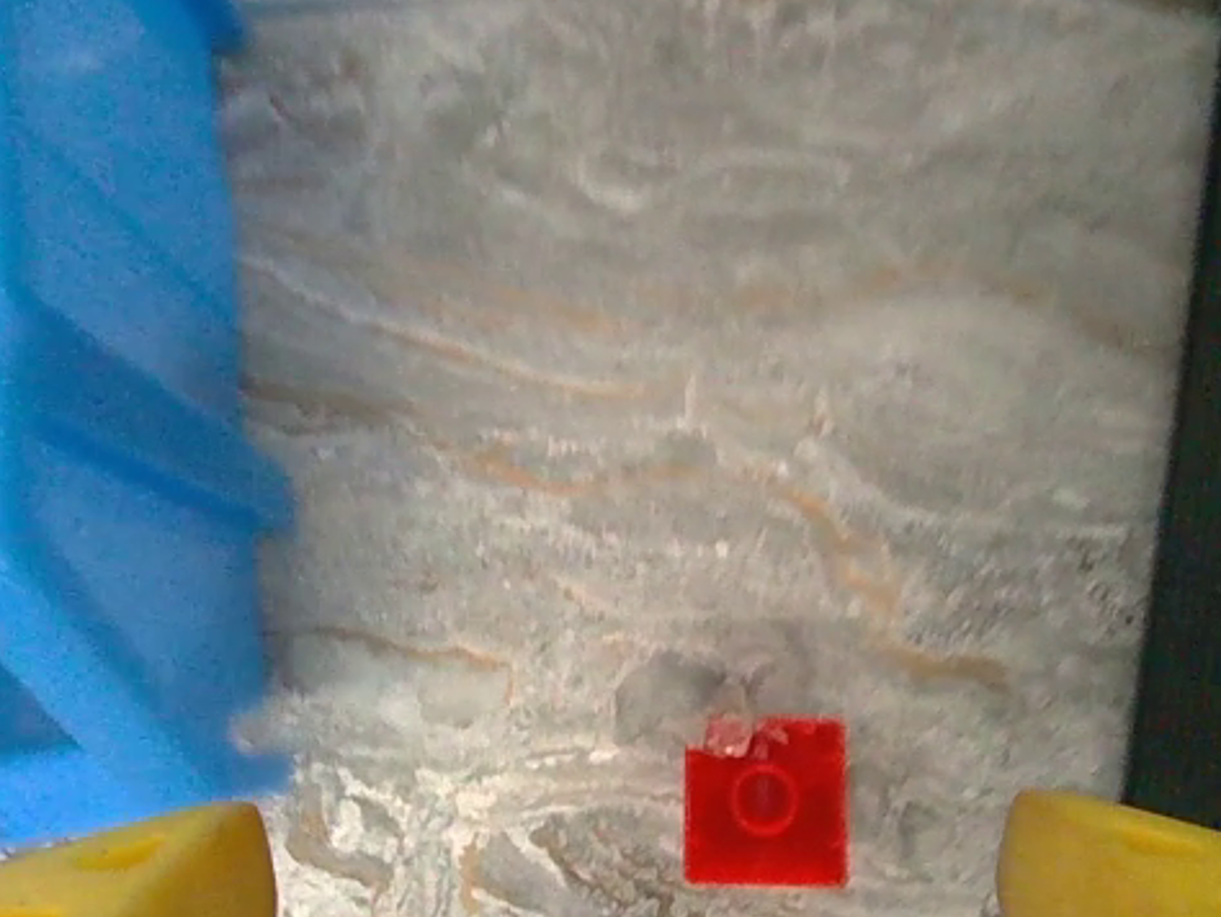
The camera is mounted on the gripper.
Q1. Let's figure out how wide the square red brick is. (in mm)
A1. 31 mm

